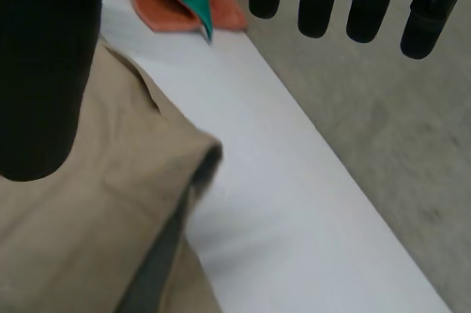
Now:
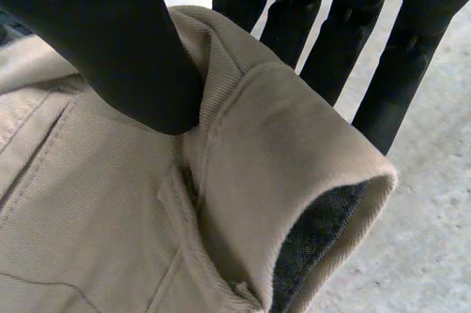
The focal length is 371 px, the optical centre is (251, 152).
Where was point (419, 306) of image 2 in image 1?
out of view
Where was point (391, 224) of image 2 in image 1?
out of view
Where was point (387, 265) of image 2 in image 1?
[465, 119]
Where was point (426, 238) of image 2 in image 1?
out of view
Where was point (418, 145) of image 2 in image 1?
out of view
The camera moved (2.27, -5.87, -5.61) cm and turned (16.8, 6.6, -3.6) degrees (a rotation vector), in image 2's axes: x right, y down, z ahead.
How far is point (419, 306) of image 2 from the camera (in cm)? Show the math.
In image 1: out of view, so can't triangulate
Depth ≈ 59.1 cm
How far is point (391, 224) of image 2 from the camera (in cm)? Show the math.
In image 1: out of view, so can't triangulate
Depth ≈ 64.2 cm
